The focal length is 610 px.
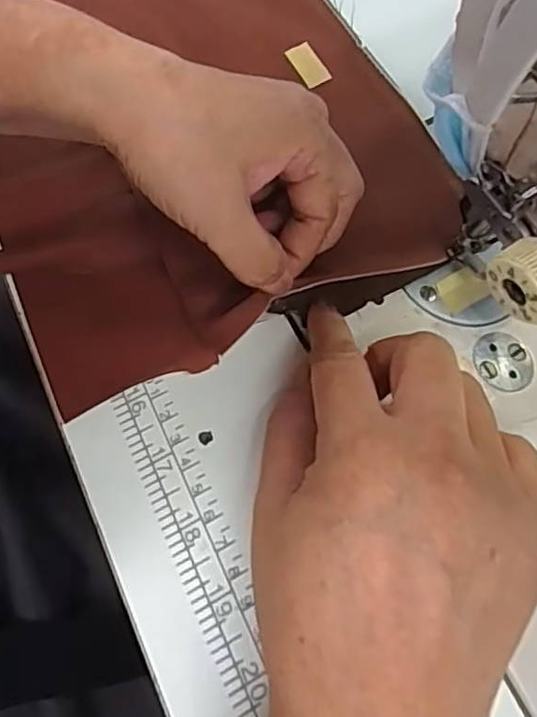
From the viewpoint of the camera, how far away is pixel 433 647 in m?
0.210

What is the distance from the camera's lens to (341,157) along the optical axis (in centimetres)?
25.6

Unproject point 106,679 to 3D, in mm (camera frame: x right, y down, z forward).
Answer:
(-89, 154, 377)

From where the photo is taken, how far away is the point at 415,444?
0.215m

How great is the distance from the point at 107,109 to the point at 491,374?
0.649 feet

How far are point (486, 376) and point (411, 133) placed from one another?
12.5 centimetres

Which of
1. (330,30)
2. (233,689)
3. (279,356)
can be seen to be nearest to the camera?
(233,689)

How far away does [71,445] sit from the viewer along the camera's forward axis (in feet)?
0.845

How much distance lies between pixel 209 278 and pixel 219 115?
81 mm

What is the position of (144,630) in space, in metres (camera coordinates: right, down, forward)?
(-0.047, 0.087, 0.250)

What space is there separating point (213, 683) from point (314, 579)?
6.7cm

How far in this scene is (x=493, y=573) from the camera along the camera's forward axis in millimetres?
217

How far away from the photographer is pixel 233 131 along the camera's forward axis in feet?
0.702

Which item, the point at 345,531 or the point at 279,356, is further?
the point at 279,356

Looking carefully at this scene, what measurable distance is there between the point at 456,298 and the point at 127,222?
0.155 meters

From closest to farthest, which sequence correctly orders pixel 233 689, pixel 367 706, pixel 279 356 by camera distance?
pixel 367 706 → pixel 233 689 → pixel 279 356

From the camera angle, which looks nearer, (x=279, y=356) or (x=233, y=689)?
(x=233, y=689)

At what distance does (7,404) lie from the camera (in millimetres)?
403

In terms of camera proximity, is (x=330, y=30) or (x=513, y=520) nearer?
(x=513, y=520)

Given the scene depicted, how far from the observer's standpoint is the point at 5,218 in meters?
0.268

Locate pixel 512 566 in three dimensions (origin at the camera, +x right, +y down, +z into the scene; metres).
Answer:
(0.070, 0.054, 0.222)

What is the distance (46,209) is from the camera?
0.272 meters

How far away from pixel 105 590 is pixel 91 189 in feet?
0.914
